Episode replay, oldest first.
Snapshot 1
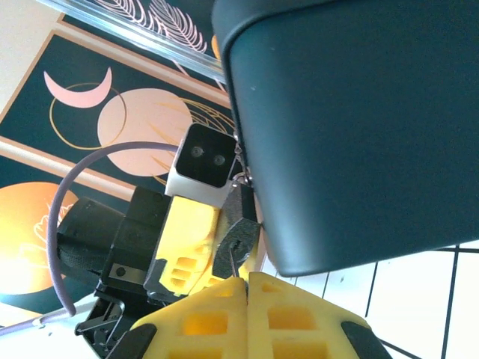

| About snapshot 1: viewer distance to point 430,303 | 0.266 m |
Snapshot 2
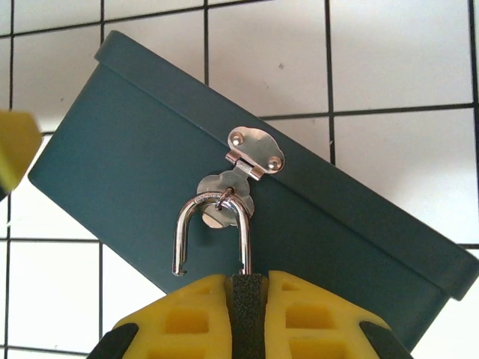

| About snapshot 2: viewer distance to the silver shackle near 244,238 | 0.096 m |
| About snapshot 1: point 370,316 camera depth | 0.329 m |
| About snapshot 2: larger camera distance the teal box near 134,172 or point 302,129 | Point 302,129 |
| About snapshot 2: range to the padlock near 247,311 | 0.073 m |
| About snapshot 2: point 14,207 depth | 0.280 m |
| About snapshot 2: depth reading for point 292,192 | 0.108 m |
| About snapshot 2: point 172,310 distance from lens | 0.070 m |
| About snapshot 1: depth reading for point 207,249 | 0.139 m |
